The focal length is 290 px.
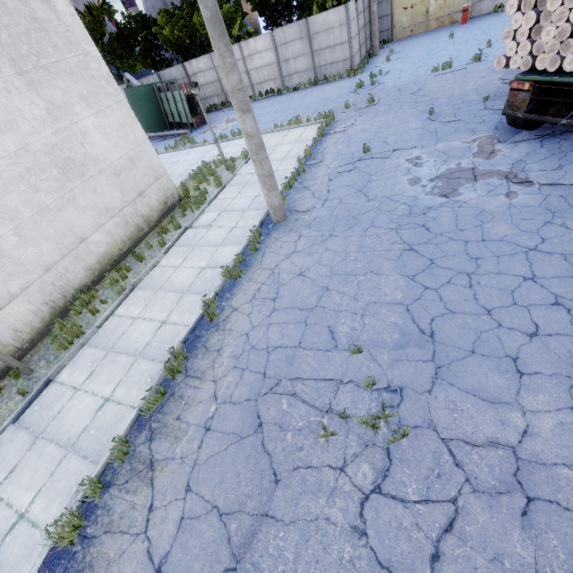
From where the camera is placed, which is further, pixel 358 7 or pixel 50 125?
pixel 358 7

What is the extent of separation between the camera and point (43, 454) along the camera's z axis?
5.45 m

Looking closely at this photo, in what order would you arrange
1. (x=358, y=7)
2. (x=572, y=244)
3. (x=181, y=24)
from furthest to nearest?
(x=181, y=24), (x=358, y=7), (x=572, y=244)

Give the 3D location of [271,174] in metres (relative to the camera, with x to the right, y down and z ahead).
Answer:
(-0.41, -3.14, 8.01)

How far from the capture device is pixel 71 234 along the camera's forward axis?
861 cm

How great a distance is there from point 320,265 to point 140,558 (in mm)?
5978

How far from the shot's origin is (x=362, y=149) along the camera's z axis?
11.2 meters

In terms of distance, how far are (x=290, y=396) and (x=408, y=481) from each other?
1.99m

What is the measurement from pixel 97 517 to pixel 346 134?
14347 millimetres

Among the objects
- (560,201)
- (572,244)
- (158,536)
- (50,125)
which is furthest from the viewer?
(50,125)

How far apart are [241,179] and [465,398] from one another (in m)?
11.3

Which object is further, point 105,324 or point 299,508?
point 105,324

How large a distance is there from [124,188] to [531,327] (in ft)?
38.7

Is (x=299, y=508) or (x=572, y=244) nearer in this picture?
(x=299, y=508)

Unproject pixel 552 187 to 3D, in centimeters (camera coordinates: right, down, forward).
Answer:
(627, -233, 674)

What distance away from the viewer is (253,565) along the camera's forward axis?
3.45m

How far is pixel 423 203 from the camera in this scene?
767cm

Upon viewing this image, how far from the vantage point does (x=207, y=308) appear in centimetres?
700

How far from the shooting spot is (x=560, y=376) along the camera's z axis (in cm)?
402

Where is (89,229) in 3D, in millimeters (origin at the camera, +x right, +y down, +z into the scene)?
(-6245, -1798, 9062)

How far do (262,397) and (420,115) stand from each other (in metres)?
13.0

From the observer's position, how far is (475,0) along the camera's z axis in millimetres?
22109

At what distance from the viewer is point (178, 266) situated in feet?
29.0
